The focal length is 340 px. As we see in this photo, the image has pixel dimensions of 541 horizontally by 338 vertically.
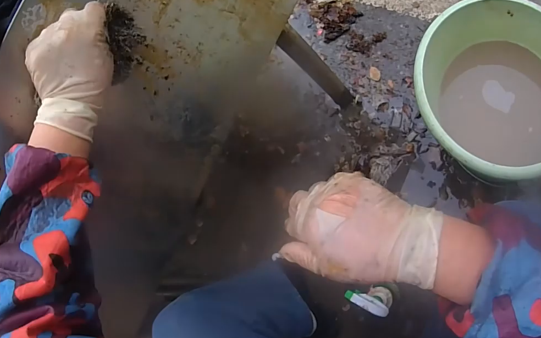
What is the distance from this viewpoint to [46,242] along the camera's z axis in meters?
0.22

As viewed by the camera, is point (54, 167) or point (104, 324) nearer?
point (54, 167)

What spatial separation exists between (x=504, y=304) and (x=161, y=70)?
1.466 ft

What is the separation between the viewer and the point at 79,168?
261 millimetres

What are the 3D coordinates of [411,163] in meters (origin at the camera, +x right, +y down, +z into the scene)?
(0.345, -0.014, 0.775)

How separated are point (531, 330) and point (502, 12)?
547mm

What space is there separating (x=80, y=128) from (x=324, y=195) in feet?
0.73

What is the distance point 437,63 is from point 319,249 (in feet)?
1.53

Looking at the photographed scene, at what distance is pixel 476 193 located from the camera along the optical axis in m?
0.68

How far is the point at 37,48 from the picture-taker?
24.5 centimetres

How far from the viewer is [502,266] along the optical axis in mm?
191

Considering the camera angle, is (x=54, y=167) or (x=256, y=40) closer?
(x=54, y=167)

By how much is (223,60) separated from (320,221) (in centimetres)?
32.7

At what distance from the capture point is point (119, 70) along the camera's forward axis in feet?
1.12

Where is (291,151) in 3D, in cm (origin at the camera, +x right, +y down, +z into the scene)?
(6.0, -5.0, 97.9)

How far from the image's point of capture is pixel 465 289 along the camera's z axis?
0.20 meters

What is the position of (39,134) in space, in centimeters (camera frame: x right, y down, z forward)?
(-21.1, -3.3, 25.5)

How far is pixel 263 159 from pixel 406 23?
594 millimetres

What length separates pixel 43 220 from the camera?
237 millimetres

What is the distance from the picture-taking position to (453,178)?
712mm
